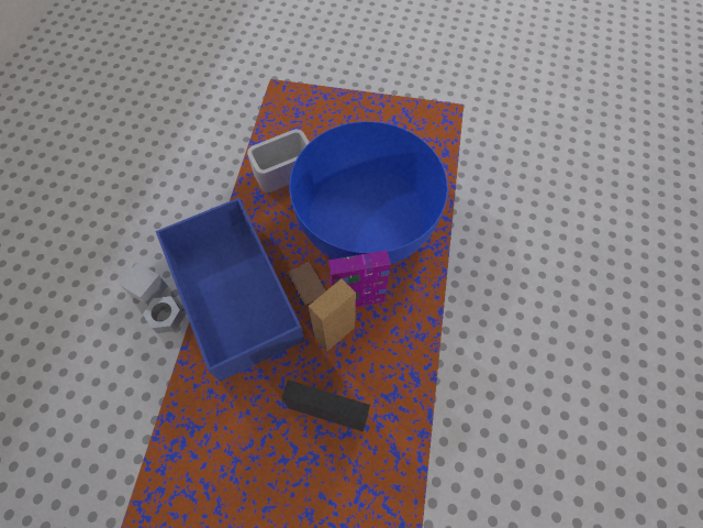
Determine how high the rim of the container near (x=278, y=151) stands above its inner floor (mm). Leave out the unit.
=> 40
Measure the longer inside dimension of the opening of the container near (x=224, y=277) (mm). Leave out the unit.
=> 188
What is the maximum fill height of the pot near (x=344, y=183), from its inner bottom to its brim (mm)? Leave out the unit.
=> 76
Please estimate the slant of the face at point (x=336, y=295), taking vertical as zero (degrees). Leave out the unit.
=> 90
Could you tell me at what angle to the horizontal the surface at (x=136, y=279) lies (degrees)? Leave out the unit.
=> 0
